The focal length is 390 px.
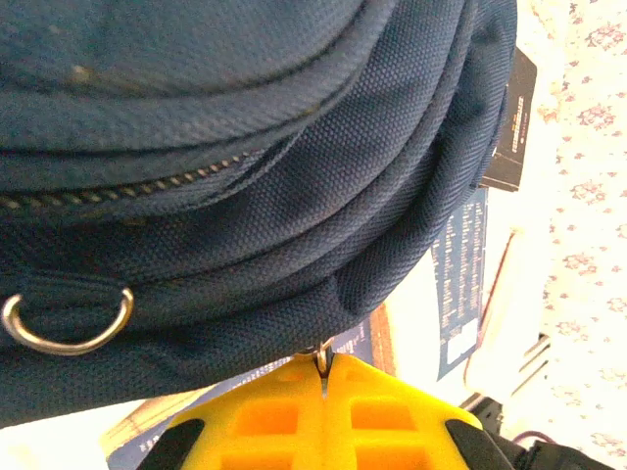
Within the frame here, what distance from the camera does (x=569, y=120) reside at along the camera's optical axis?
0.614 meters

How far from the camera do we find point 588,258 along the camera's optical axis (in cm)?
61.1

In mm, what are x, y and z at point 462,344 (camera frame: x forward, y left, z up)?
(420, -166, -120)

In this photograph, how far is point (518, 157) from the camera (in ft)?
1.460

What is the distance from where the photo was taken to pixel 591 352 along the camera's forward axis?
625mm

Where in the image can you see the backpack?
[246,147]

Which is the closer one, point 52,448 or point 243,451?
point 243,451

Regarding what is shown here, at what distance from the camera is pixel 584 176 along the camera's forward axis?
605 mm

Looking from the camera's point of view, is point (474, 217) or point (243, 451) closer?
point (243, 451)

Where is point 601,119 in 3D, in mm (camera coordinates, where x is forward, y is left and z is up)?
(585, -446, 177)

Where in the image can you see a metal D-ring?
(69, 317)

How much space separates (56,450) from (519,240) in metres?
0.507

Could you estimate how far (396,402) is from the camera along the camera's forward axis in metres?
0.071

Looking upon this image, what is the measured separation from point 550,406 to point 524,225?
383 millimetres

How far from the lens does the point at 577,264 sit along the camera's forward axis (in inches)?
24.55

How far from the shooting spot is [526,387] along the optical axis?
615 millimetres

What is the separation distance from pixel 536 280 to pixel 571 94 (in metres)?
0.324

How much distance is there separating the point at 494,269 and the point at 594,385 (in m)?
0.356

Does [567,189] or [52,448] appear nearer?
[52,448]
